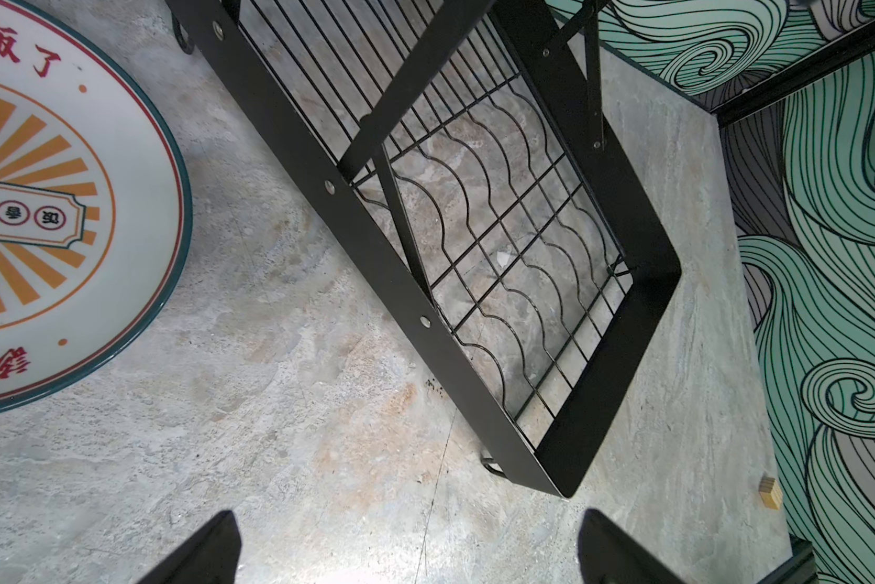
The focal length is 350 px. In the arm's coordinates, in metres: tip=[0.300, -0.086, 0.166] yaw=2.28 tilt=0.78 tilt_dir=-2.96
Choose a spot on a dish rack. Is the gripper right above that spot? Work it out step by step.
Dish rack: at (459, 136)
Spot straight below the gripper: (299, 450)
Offset right in the picture ≈ 0.121 m
Offset up in the picture ≈ 0.242 m
Picture right, in the arm's axes = (cos(yaw), sin(yaw)) = (cos(2.28), sin(2.28)) = (-0.651, 0.759)
Picture up, in the arm's axes = (-sin(yaw), cos(yaw)) = (-0.759, -0.651)
Move = offset right · picture right + offset up · picture up = 0.121 · (-0.651, 0.759) + 0.242 · (-0.759, -0.651) = (-0.262, -0.066) m
New position = tip + move = (0.300, -0.086) + (-0.262, -0.066) = (0.038, -0.152) m
Distance to move = √((-0.262)² + (-0.066)²) = 0.270 m
Lined up (within 0.02 m)? 0.270 ≥ 0.02, so no
